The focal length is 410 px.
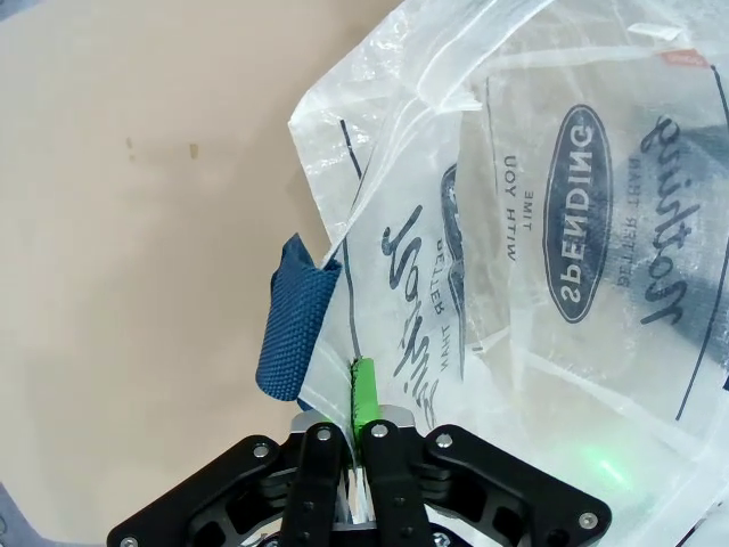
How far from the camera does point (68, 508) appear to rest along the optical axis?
13.13 inches

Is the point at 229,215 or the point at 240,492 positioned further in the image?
the point at 229,215

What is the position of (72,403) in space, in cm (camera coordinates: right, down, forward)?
(-29.3, 10.6, 31.7)

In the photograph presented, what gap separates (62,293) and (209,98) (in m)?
0.216

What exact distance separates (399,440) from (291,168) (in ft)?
0.899

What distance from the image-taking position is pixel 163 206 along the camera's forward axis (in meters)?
0.307

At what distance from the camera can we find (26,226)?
274 mm

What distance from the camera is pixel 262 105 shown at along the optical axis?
30.8 cm

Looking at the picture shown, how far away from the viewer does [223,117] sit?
30.3 centimetres

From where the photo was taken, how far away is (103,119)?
0.275 m

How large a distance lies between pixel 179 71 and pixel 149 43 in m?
0.042

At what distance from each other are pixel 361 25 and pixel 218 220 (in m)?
0.211

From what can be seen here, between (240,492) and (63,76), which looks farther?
(63,76)

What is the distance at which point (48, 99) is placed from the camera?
255mm

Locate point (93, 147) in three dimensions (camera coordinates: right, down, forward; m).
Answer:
(-0.237, -0.125, 0.279)

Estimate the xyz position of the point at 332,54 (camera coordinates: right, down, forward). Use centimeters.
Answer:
(-3.5, -20.5, 31.0)

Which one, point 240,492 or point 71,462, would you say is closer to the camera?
point 240,492

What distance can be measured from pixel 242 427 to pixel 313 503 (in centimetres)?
31.3

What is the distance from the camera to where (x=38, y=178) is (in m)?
0.269

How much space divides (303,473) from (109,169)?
1.046ft

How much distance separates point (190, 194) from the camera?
1.018ft
